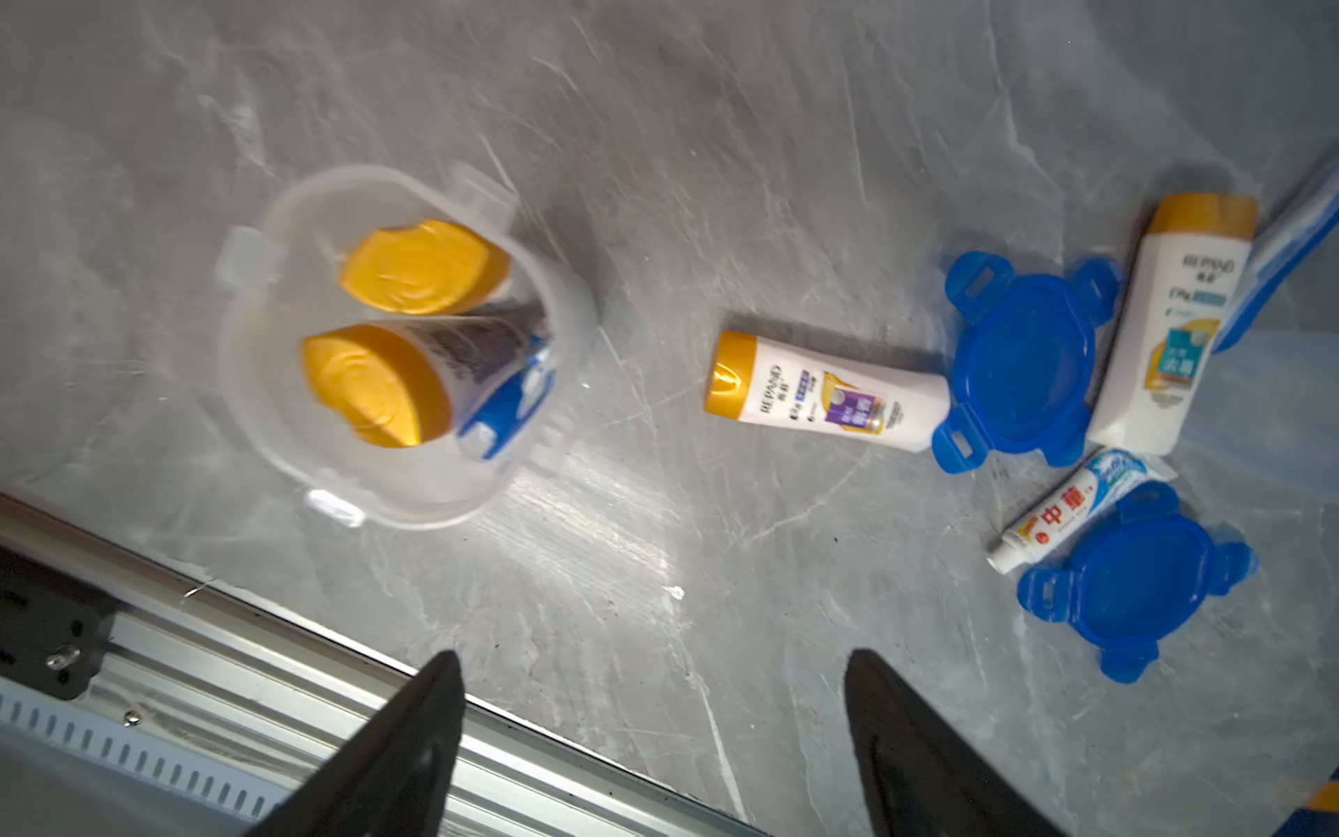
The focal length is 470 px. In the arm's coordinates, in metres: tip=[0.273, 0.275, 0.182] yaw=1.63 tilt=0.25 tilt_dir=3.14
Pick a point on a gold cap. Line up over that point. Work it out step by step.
Gold cap: at (732, 373)
Going straight down, the gripper lands at: (653, 438)
Gap right in the picture ≈ 0.039 m
Gap up in the picture ≈ 0.037 m
Picture right, in the arm's axes = (cos(yaw), sin(yaw)) = (cos(1.63), sin(1.63)) = (-0.059, 0.998)
Picture up, in the arm's axes = (-sin(yaw), cos(yaw)) = (-0.998, -0.059)
Move = gap right × picture right + gap up × picture up = 0.039 × (-0.059, 0.998) + 0.037 × (-0.998, -0.059) = (-0.039, 0.037) m
New position = tip + move = (0.273, 0.275) + (-0.039, 0.037) = (0.234, 0.312) m
Distance to move = √((-0.039)² + 0.037²) = 0.054 m
Lined up already (within 0.02 m)? 0.054 ≥ 0.02, so no
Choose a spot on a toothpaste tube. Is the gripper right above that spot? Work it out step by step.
Toothpaste tube: at (1113, 469)
Going straight down, the gripper lands at: (653, 438)
Gap right in the picture ≈ 0.259 m
Gap up in the picture ≈ -0.016 m
Picture right, in the arm's axes = (cos(yaw), sin(yaw)) = (cos(1.63), sin(1.63)) = (-0.059, 0.998)
Picture up, in the arm's axes = (-sin(yaw), cos(yaw)) = (-0.998, -0.059)
Move = gap right × picture right + gap up × picture up = 0.259 × (-0.059, 0.998) + (-0.016) × (-0.998, -0.059) = (0.001, 0.259) m
New position = tip + move = (0.273, 0.275) + (0.001, 0.259) = (0.274, 0.534) m
Distance to move = √(0.001² + 0.259²) = 0.259 m
Lined up (within 0.02 m)? 0.259 ≥ 0.02, so no
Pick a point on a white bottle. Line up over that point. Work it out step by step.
White bottle: at (1197, 242)
Going straight down, the gripper lands at: (653, 438)
Gap right in the picture ≈ 0.261 m
Gap up in the picture ≈ 0.096 m
Picture right, in the arm's axes = (cos(yaw), sin(yaw)) = (cos(1.63), sin(1.63)) = (-0.059, 0.998)
Picture up, in the arm's axes = (-sin(yaw), cos(yaw)) = (-0.998, -0.059)
Move = gap right × picture right + gap up × picture up = 0.261 × (-0.059, 0.998) + 0.096 × (-0.998, -0.059) = (-0.111, 0.255) m
New position = tip + move = (0.273, 0.275) + (-0.111, 0.255) = (0.162, 0.530) m
Distance to move = √((-0.111)² + 0.255²) = 0.278 m
Lined up already (within 0.02 m)? 0.278 ≥ 0.02, so no
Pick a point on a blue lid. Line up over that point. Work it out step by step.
Blue lid: at (1025, 358)
Going straight down, the gripper lands at: (653, 438)
Gap right in the picture ≈ 0.193 m
Gap up in the picture ≈ 0.043 m
Picture right, in the arm's axes = (cos(yaw), sin(yaw)) = (cos(1.63), sin(1.63)) = (-0.059, 0.998)
Picture up, in the arm's axes = (-sin(yaw), cos(yaw)) = (-0.998, -0.059)
Move = gap right × picture right + gap up × picture up = 0.193 × (-0.059, 0.998) + 0.043 × (-0.998, -0.059) = (-0.054, 0.190) m
New position = tip + move = (0.273, 0.275) + (-0.054, 0.190) = (0.219, 0.465) m
Distance to move = √((-0.054)² + 0.190²) = 0.198 m
Lined up already (within 0.02 m)? 0.198 ≥ 0.02, so no
